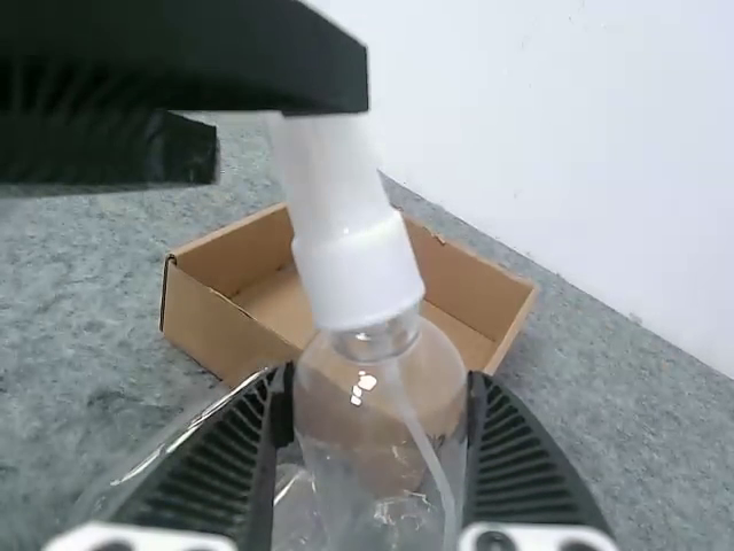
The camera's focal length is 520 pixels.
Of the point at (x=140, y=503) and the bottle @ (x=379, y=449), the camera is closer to the point at (x=140, y=503).
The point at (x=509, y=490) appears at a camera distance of 3.6 in.
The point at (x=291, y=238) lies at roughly 13.2 in from the camera.
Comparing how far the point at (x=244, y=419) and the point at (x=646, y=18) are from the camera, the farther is the point at (x=646, y=18).
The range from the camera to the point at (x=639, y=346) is 16.0 in.
